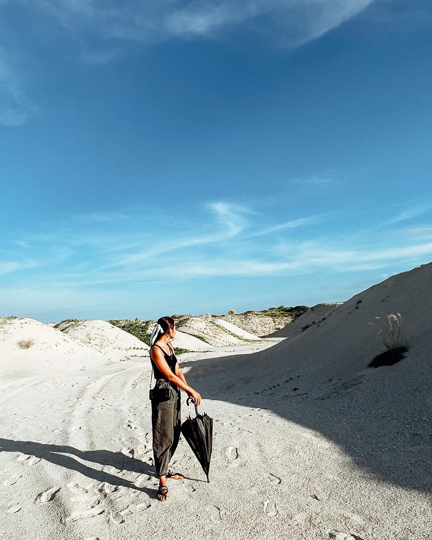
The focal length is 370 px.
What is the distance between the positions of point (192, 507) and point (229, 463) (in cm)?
107

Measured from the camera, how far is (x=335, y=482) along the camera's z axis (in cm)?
363

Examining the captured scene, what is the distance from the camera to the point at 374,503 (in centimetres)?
318

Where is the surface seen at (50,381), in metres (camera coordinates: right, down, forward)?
(-5.41, 3.69, 11.35)

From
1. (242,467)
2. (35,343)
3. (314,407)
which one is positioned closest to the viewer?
(242,467)

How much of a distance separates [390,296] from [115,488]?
1030 cm

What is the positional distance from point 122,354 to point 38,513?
1888 cm

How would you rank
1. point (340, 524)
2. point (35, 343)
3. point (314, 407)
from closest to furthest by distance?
point (340, 524) < point (314, 407) < point (35, 343)

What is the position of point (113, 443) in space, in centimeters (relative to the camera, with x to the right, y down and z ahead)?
(-147, 250, 495)

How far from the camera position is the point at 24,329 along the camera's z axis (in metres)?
17.8

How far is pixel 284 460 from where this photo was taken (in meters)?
4.21

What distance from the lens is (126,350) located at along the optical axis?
23.1m

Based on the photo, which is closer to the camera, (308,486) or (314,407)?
(308,486)

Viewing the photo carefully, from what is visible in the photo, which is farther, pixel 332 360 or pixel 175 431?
pixel 332 360

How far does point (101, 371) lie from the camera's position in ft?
46.2

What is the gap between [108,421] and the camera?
611cm

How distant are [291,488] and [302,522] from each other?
627 mm

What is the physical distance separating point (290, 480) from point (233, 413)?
2.77 metres

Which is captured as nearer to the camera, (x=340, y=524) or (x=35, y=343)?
(x=340, y=524)

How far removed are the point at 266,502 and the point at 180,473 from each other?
1152mm

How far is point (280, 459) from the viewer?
4.23 m

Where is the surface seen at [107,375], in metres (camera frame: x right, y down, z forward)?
(-3.85, 3.79, 12.46)

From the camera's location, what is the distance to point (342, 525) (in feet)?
9.40
